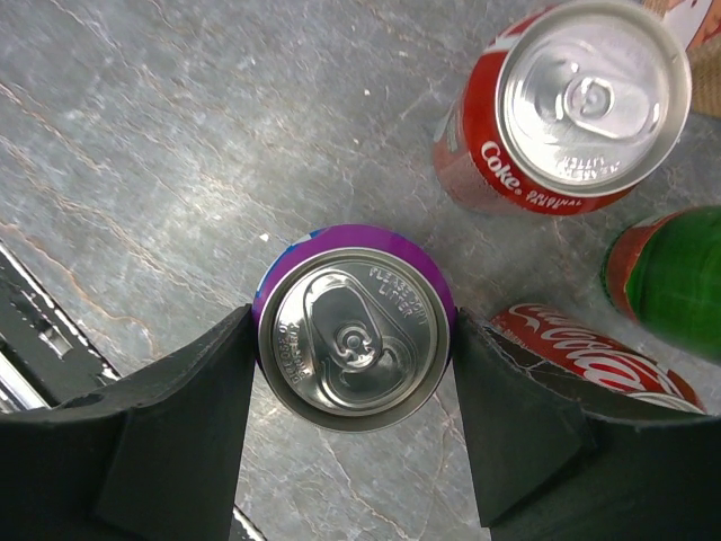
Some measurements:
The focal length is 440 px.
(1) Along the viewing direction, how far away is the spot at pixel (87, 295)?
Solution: 259 mm
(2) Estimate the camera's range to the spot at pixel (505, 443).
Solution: 94 mm
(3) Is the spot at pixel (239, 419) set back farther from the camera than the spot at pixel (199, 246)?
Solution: no
